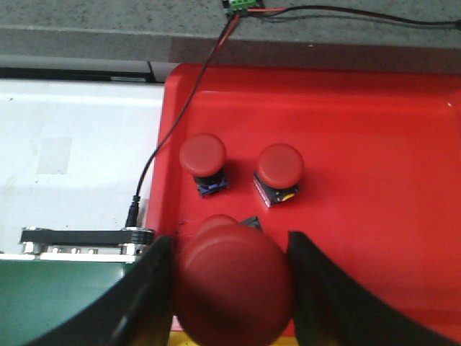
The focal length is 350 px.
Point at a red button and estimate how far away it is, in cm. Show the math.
Pixel: (281, 163)
Edge pixels: (258, 166), (303, 166)
Size in pixels = 303 − 258 = 45 px
Actual size ≈ 3.6 cm
Distance = focal length × actual size ÷ size in pixels = 350 × 3.6 ÷ 45 = 28.0 cm
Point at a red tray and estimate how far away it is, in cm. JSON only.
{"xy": [377, 135], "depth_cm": 37.2}
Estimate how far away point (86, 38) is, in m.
0.316
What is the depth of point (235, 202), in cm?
34.8
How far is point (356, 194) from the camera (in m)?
0.350
